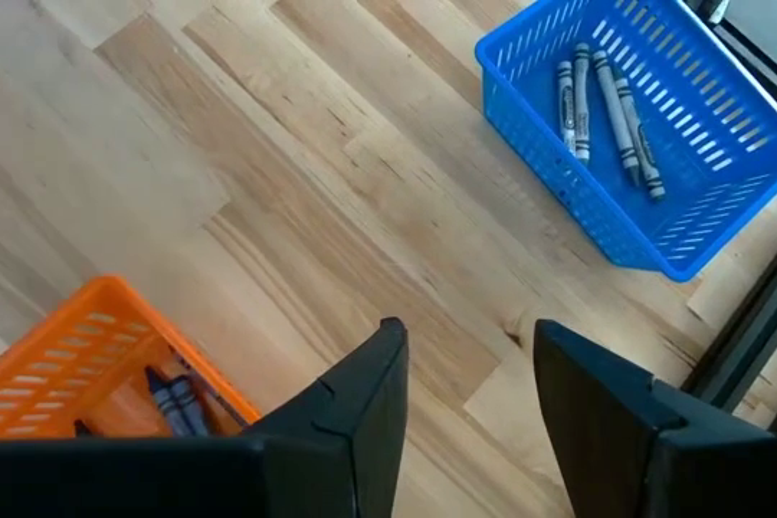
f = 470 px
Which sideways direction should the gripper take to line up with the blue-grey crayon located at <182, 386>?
left
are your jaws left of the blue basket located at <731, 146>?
Yes.
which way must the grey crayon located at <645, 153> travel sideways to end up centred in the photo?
left
